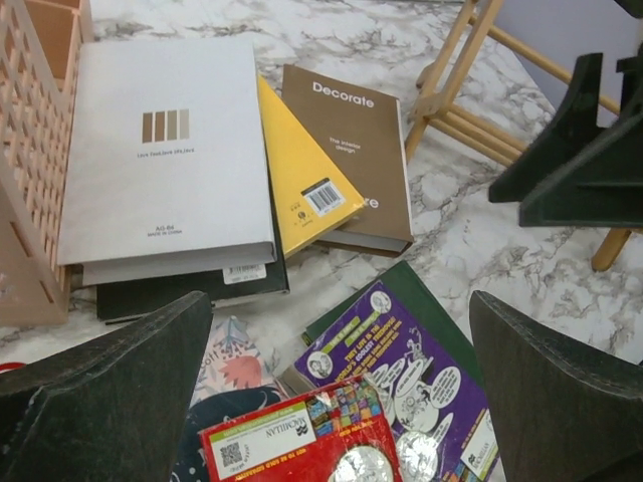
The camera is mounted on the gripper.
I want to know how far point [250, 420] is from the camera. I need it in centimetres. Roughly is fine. around 30 centimetres
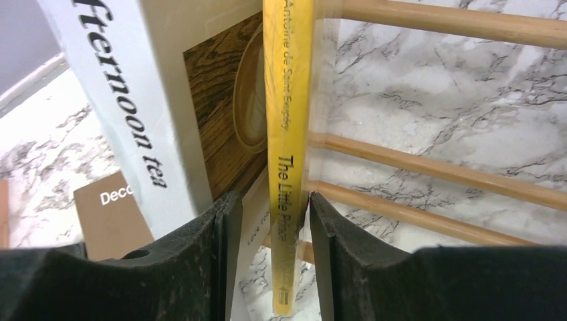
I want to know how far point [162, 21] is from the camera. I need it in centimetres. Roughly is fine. around 8 centimetres
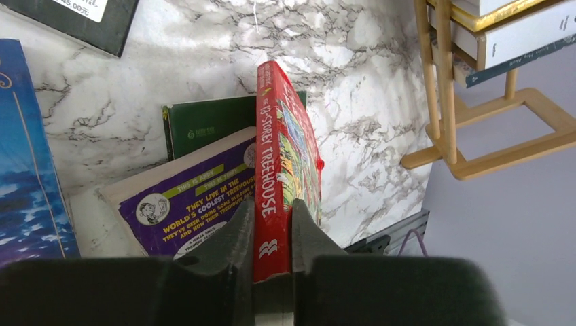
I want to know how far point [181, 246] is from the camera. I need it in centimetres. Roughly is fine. around 22 centimetres
